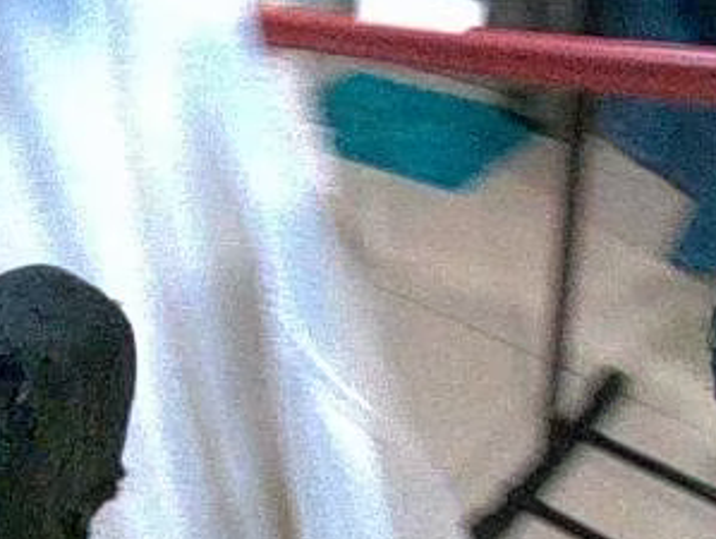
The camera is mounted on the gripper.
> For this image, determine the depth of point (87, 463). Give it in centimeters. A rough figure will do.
Somewhere near 9 cm.
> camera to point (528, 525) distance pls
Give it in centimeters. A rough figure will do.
About 108 cm.
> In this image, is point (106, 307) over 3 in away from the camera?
yes
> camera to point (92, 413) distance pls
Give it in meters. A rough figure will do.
0.09 m or so.
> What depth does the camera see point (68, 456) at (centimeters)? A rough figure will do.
Roughly 8 cm from the viewpoint.
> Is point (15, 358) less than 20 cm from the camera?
yes
